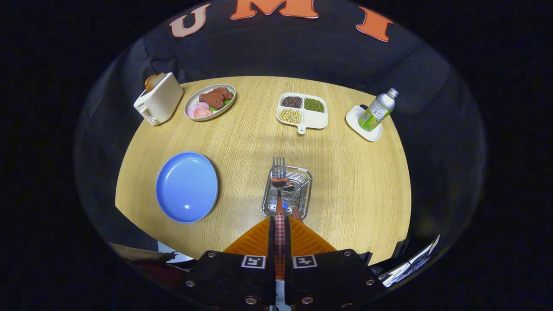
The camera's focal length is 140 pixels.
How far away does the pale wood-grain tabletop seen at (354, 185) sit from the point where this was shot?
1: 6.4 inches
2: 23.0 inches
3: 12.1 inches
3: 12.1 inches
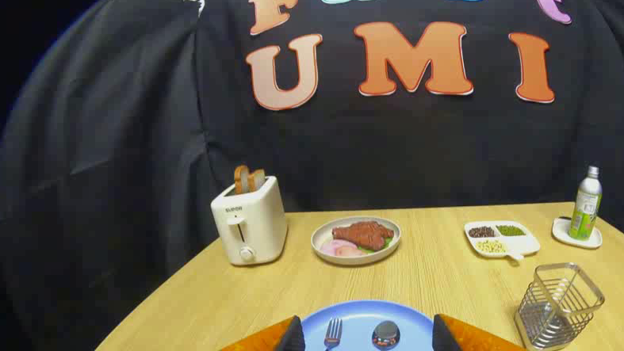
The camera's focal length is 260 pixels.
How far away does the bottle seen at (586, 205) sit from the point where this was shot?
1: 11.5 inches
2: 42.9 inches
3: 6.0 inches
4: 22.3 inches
1: 11.5 inches
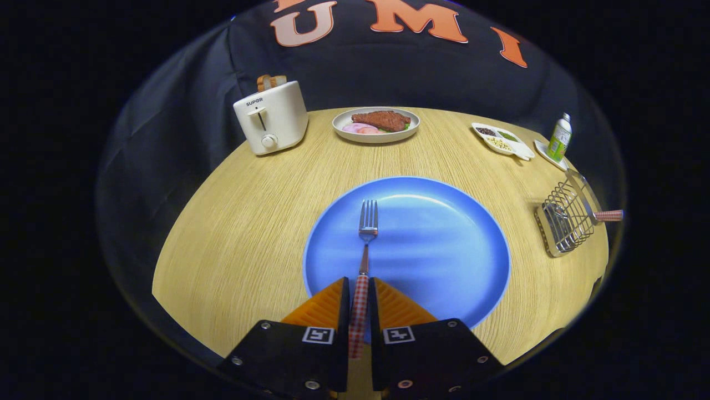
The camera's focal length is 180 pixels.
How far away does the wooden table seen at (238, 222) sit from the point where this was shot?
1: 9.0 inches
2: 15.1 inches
1: 9.0 inches
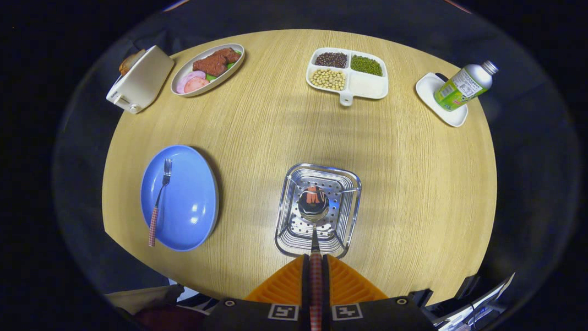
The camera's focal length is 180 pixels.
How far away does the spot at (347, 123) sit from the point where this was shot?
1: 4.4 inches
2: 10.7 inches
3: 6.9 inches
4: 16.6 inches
2: 10.7 inches
